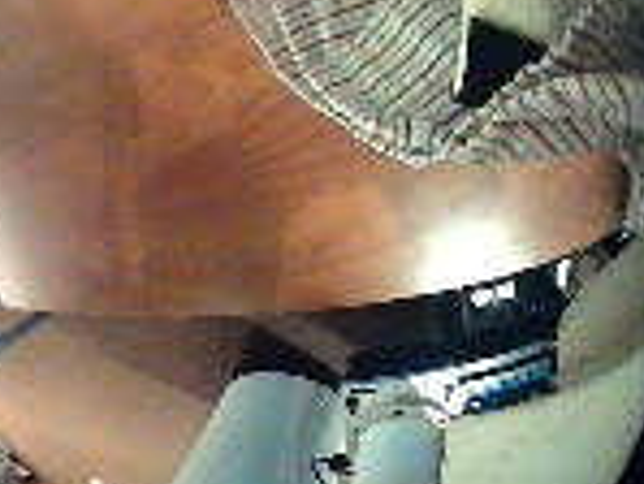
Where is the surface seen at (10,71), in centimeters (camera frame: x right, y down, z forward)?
(-27.1, -16.8, 17.8)

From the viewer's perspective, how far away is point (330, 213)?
23.7 centimetres

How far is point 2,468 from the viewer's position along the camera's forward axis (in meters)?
2.785

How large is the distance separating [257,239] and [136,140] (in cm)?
12.2

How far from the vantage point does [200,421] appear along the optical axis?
1577 millimetres

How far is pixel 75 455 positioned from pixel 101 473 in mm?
322

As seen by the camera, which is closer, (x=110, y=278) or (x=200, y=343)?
(x=110, y=278)

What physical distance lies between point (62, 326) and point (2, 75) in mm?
1812

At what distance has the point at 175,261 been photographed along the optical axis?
26.1cm

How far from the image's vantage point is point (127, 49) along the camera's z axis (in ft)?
0.598

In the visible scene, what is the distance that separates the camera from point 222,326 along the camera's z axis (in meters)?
1.251

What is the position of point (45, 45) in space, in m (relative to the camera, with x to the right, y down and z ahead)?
(-0.211, -0.174, 0.172)

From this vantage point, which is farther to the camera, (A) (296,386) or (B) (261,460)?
(A) (296,386)

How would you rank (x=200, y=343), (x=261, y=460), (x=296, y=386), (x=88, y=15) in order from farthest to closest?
(x=200, y=343) > (x=296, y=386) > (x=261, y=460) > (x=88, y=15)

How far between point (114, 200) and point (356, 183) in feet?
0.639

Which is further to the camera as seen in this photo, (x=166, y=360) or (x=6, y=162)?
(x=166, y=360)

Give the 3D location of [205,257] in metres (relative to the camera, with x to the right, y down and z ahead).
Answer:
(-0.091, 0.014, 0.257)

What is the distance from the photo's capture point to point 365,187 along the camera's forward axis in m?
0.228

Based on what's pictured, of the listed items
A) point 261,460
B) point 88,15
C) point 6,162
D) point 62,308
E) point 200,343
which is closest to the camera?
point 88,15

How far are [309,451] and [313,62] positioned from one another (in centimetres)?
107.5

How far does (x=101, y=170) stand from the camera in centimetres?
22.6

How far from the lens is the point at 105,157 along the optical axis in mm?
221
